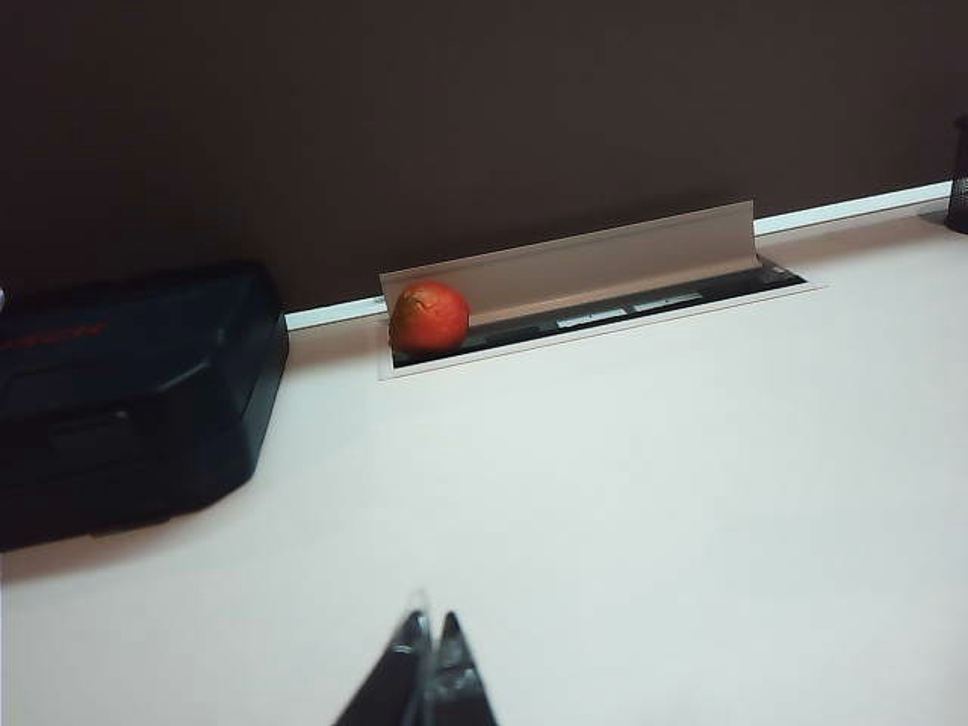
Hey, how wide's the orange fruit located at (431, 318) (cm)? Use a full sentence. Side to side, the width of the orange fruit located at (431, 318) is about 6.8 centimetres.
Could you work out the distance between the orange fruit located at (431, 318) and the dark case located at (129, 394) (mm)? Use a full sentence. Measured point to point, the orange fruit located at (431, 318) and the dark case located at (129, 394) are 247 millimetres apart.
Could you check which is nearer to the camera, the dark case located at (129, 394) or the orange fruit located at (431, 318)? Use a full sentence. When the dark case located at (129, 394) and the orange fruit located at (431, 318) are compared by distance to the camera, the closer is the dark case.
